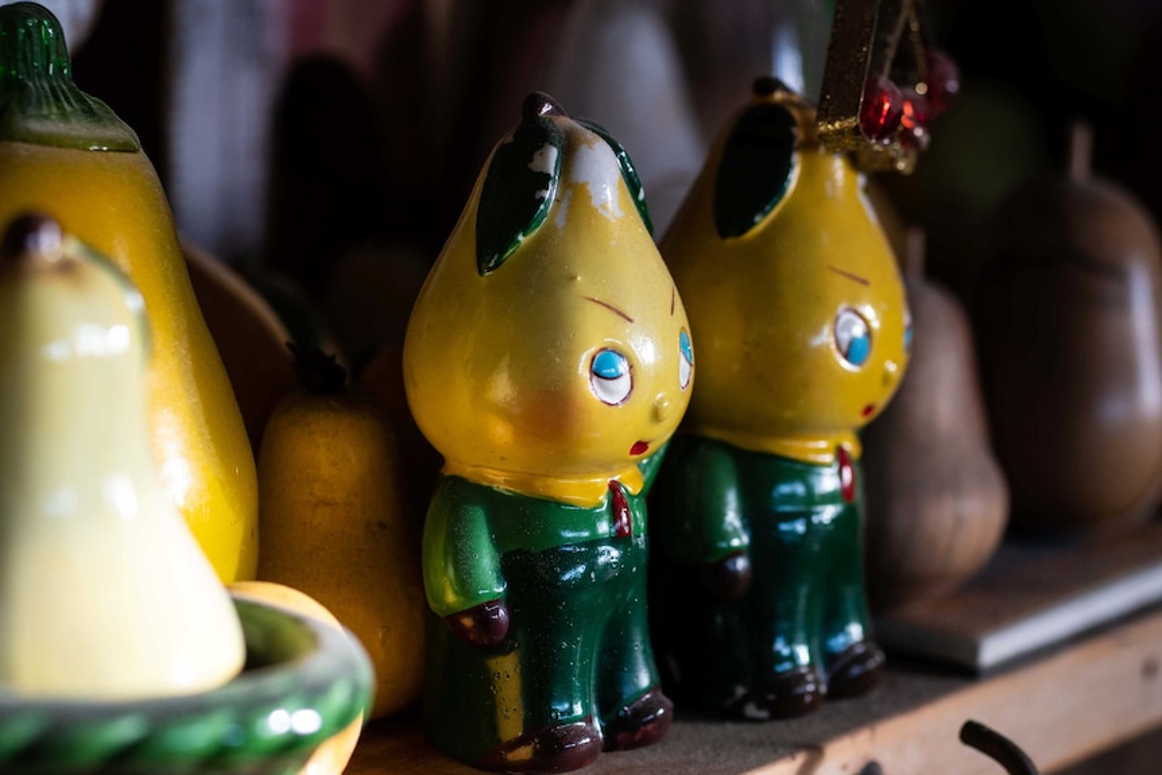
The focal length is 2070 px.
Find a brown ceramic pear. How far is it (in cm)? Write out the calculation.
Pixel: (930, 460)
Endpoints: (917, 233), (925, 597)
Size in the image = √((925 - 917)² + (597 - 233)²) = 364 px
True size ≈ 7.3 cm
Distance from the camera = focal length · true size / size in the image = 2070 · 7.3 / 364 = 41.5 cm
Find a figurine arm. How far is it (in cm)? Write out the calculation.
Pixel: (464, 569)
Endpoints: (444, 483), (481, 644)
Size in the image = √((481 - 444)² + (644 - 483)²) = 165 px
True size ≈ 2.6 cm
Distance from the camera = focal length · true size / size in the image = 2070 · 2.6 / 165 = 32.6 cm
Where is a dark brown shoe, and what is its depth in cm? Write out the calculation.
Pixel: (783, 696)
Endpoints: (735, 712), (822, 684)
Size in the image = √((822 - 735)² + (712 - 684)²) = 91 px
True size ≈ 1.6 cm
Distance from the camera = focal length · true size / size in the image = 2070 · 1.6 / 91 = 36.4 cm
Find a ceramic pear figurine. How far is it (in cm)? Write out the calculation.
Pixel: (775, 418)
Endpoints: (759, 715), (791, 95)
Size in the image = √((791 - 759)² + (715 - 95)²) = 621 px
True size ≈ 10.7 cm
Distance from the camera = focal length · true size / size in the image = 2070 · 10.7 / 621 = 35.7 cm
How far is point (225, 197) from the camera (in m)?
0.465
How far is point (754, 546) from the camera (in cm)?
35.9
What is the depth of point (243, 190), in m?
0.468
